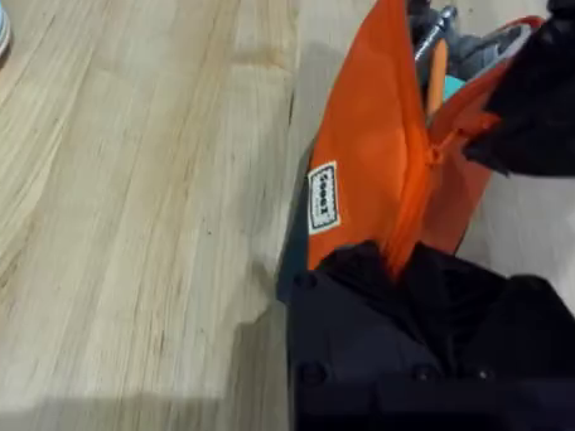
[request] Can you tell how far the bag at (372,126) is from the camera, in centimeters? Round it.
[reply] 22 cm.
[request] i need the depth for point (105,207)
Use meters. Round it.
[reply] 0.26 m.
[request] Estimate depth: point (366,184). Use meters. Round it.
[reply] 0.22 m.
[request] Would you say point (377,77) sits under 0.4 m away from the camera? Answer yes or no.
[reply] Yes.
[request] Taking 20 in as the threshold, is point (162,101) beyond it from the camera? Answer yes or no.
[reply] No.
